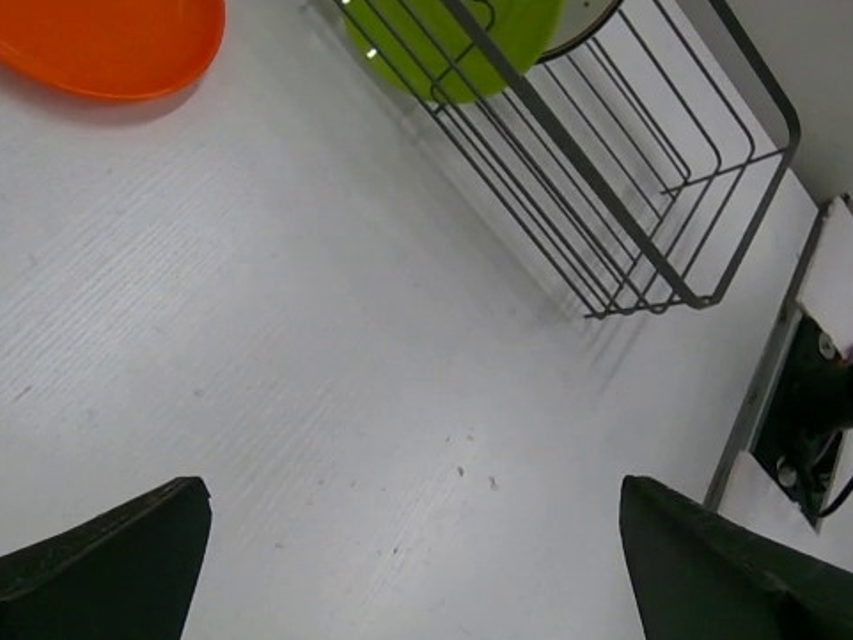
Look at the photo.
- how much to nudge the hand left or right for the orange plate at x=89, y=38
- It comes to 177 millimeters left.
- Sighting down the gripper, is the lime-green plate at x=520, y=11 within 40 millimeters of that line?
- Nope
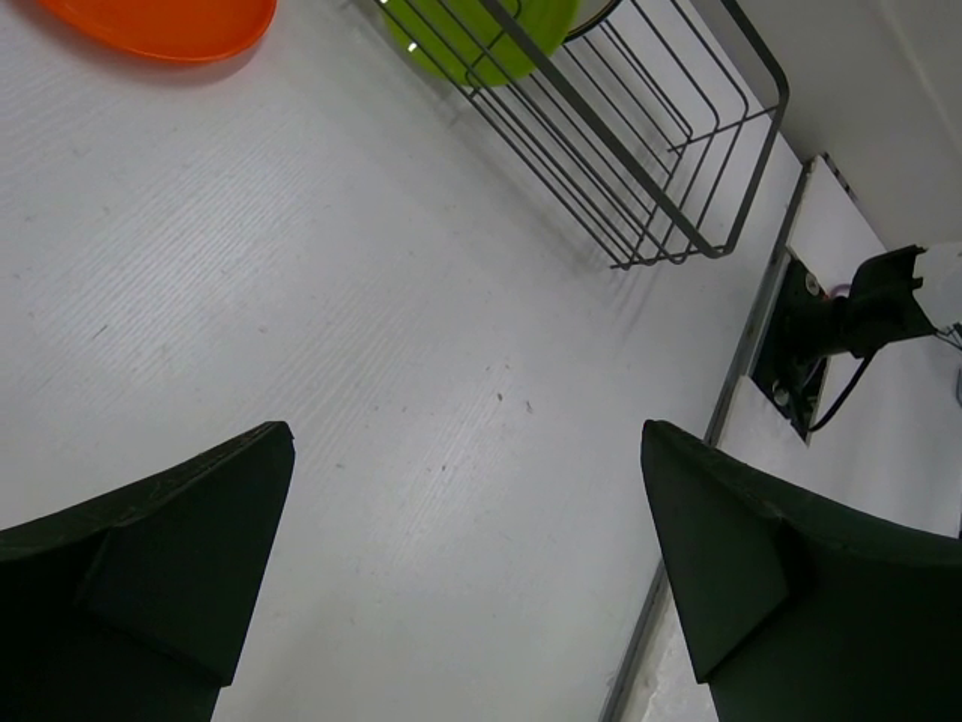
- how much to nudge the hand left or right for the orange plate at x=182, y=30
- It comes to 172 millimeters left.
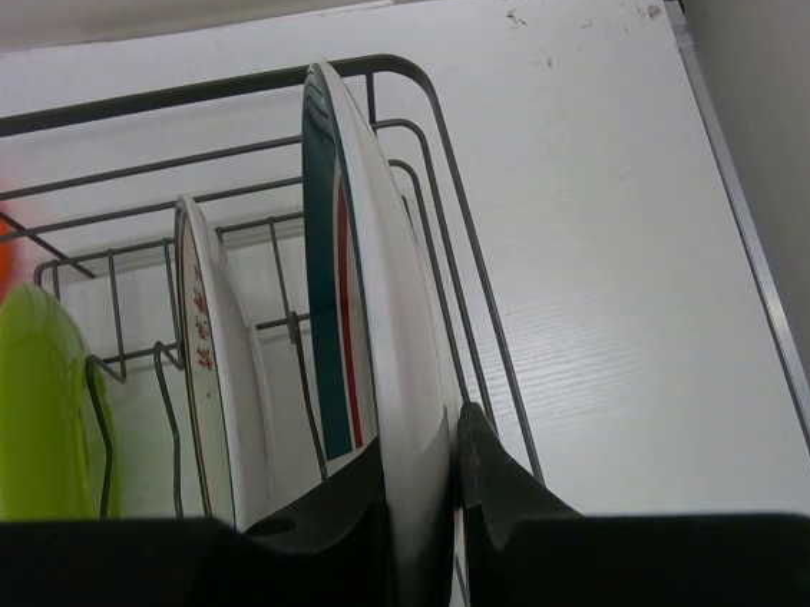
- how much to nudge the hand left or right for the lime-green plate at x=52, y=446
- It comes to 139 millimeters left.
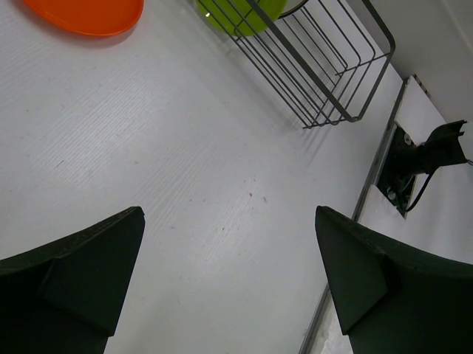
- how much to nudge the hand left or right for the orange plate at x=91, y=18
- It comes to 175 millimeters left.
